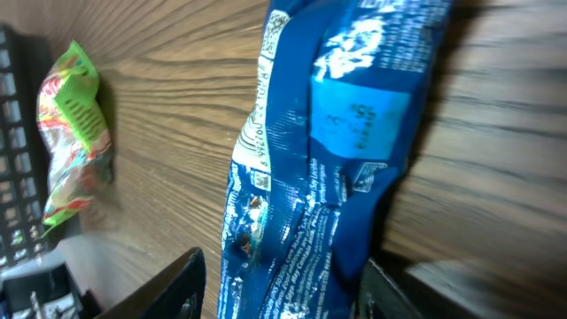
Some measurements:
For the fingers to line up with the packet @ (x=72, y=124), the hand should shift 17.0 cm to the left.
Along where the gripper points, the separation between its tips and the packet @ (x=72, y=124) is 14.8 cm.
